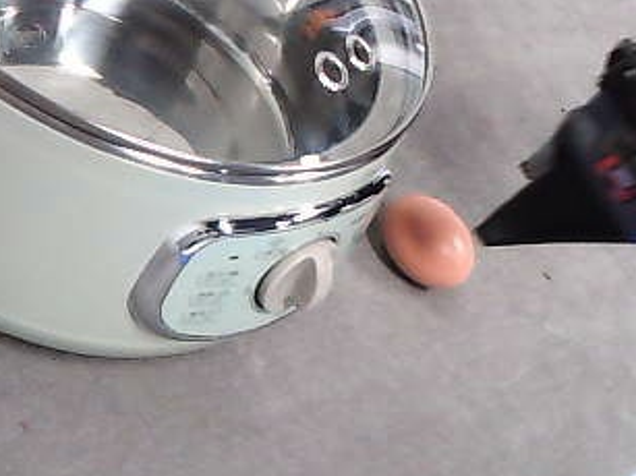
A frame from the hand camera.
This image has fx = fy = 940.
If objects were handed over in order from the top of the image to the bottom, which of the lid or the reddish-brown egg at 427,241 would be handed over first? The lid.
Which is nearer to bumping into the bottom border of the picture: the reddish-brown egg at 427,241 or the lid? The reddish-brown egg.
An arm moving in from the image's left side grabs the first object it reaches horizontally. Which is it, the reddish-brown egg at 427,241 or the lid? The lid.
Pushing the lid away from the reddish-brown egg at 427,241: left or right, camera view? Left.
